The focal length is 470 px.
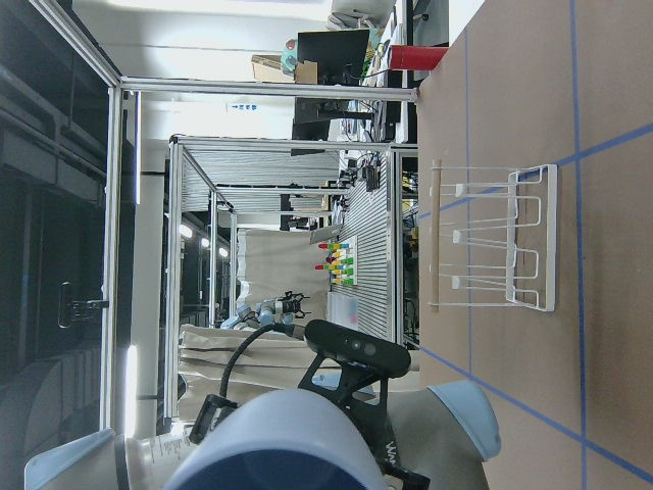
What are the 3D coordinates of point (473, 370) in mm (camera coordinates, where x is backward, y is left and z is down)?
(-1047, -327, 282)

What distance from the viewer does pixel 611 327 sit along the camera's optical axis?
1.978 ft

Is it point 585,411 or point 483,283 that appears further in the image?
point 483,283

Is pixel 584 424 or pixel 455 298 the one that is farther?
pixel 455 298

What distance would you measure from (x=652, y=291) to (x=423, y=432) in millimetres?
322

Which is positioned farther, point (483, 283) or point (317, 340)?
point (483, 283)

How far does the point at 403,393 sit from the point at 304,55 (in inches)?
78.83

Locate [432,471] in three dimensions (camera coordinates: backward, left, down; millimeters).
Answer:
(-413, -93, 200)

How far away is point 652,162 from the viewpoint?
0.534 metres

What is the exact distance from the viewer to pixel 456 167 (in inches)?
46.03

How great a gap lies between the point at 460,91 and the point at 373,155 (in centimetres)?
118.4

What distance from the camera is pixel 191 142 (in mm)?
2207

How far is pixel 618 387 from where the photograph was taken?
590 millimetres

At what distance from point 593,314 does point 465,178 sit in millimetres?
522

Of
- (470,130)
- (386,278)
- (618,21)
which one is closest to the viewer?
(618,21)

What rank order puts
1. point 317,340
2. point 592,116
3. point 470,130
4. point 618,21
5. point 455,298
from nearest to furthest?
1. point 317,340
2. point 618,21
3. point 592,116
4. point 470,130
5. point 455,298

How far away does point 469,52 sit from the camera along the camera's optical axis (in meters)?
1.070

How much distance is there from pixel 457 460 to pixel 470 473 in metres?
0.016

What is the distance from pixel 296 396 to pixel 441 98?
115.4 cm

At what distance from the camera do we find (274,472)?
27.2 centimetres

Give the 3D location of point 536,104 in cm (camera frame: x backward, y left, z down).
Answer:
(-78.5, -35.0, -23.2)

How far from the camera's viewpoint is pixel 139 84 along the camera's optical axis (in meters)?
1.484

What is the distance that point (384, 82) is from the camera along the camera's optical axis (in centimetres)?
224.0
